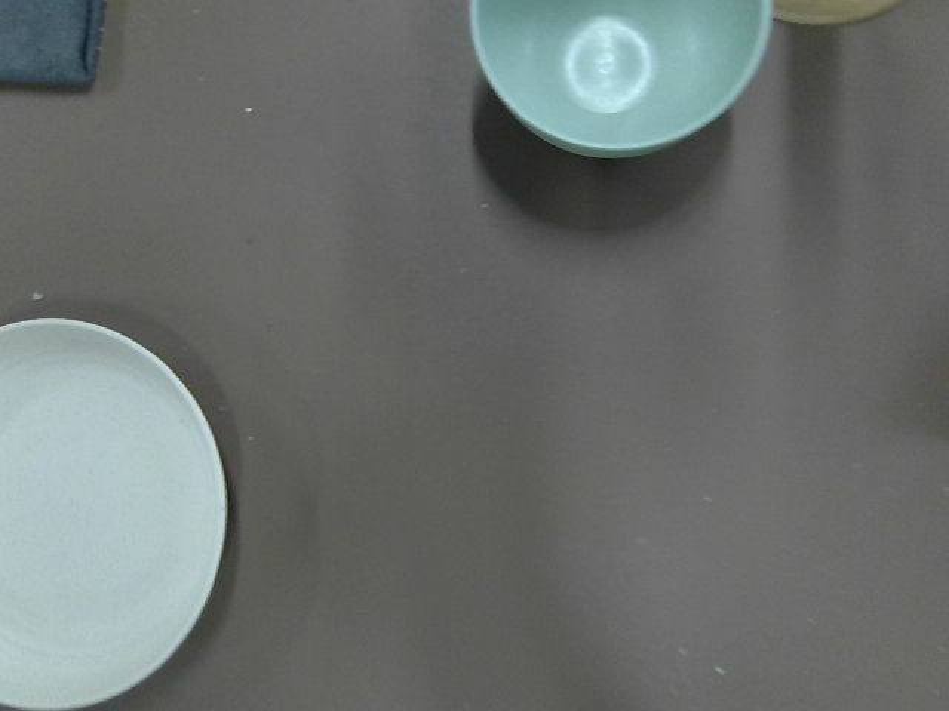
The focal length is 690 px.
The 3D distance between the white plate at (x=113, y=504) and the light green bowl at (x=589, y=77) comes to 345 millimetres.
